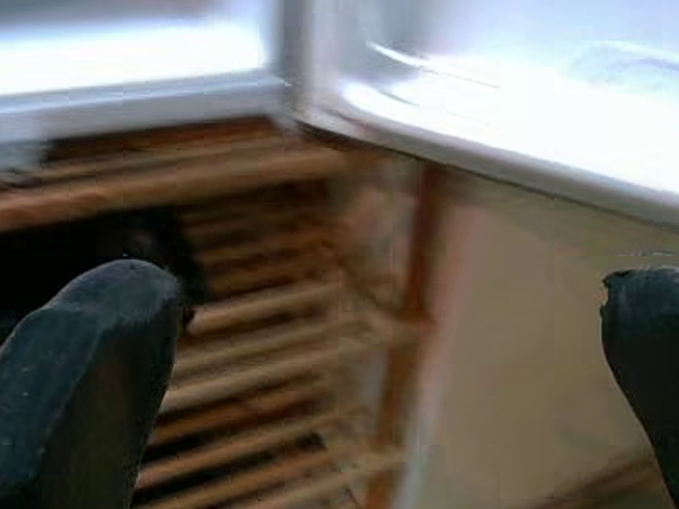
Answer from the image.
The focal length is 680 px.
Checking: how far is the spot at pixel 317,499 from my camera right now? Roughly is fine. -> about 82 centimeters
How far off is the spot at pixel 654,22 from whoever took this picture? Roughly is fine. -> about 30 centimeters
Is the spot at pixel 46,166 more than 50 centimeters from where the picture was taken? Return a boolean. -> false
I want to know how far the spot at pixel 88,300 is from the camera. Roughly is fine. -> about 8 centimeters
